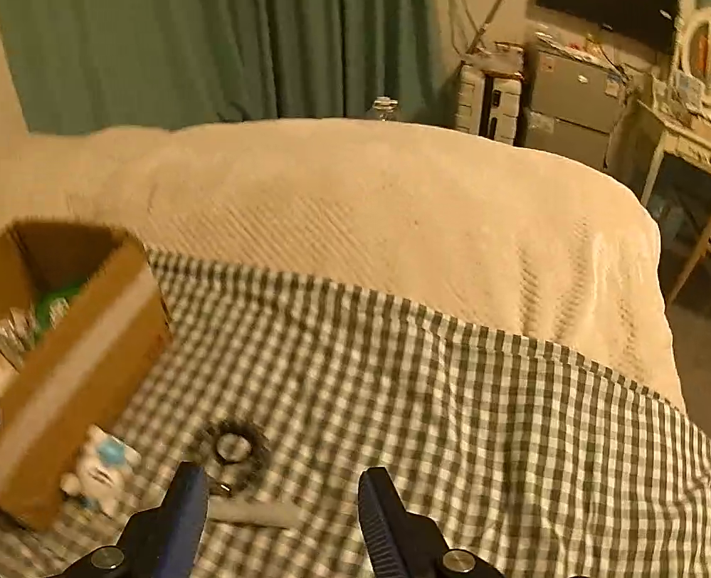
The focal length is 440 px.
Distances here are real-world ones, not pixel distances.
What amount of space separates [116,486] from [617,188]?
822 millimetres

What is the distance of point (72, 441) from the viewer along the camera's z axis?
0.300 meters

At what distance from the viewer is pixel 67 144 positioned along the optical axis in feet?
2.670

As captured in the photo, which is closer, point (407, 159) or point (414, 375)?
point (414, 375)

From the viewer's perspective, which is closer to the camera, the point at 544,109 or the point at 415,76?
the point at 544,109

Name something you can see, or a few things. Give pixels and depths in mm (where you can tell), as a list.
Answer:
- open cardboard box [70,383]: 296 mm
- black frilly ring [233,444]
- grey stick [255,514]: 312 mm

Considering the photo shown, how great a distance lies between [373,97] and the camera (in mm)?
2270

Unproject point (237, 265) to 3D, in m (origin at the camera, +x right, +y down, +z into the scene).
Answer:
(-0.142, -0.031, 0.522)

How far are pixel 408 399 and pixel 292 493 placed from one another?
0.458 feet

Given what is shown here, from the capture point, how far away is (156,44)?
1397mm

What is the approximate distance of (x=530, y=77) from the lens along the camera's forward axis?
5.441 feet

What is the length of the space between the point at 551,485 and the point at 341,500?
18.7cm

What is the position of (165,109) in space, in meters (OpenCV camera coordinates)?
(-0.724, -0.754, 1.557)

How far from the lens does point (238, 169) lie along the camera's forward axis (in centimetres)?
61.7

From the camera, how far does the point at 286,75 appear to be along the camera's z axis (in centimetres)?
229.4

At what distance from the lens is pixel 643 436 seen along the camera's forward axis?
0.359 meters

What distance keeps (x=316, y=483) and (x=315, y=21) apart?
93.03 inches

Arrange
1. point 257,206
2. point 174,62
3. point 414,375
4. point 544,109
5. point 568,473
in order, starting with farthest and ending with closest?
point 544,109 → point 174,62 → point 257,206 → point 414,375 → point 568,473
